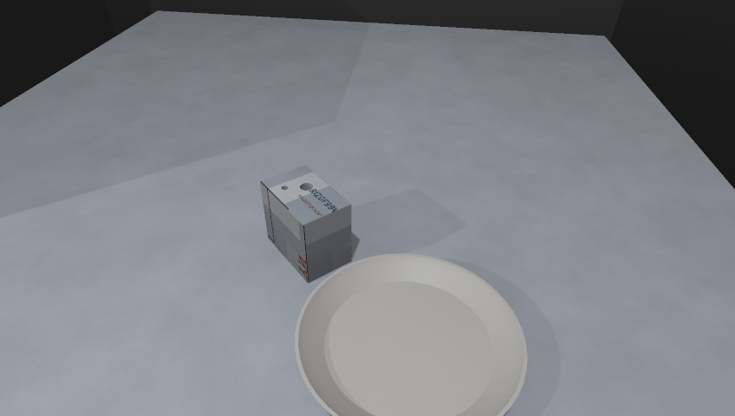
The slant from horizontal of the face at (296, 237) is 90°.
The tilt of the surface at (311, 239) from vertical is 0°.
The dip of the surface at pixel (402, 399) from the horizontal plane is 0°.
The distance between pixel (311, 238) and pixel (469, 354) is 5 inches.
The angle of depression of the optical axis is 38°.
